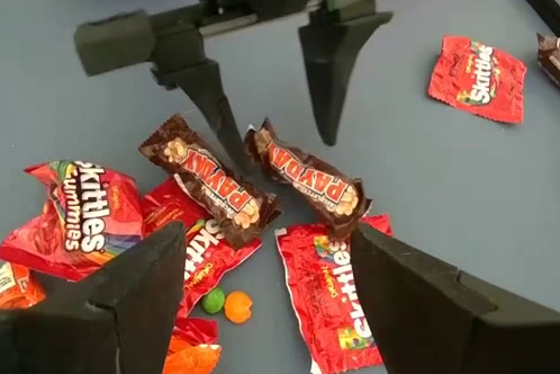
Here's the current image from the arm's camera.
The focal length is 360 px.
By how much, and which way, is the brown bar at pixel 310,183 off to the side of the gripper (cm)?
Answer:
Right 3.2 centimeters
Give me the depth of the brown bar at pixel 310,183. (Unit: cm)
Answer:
20.9 centimeters
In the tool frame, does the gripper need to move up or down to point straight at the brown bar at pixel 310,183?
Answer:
Down
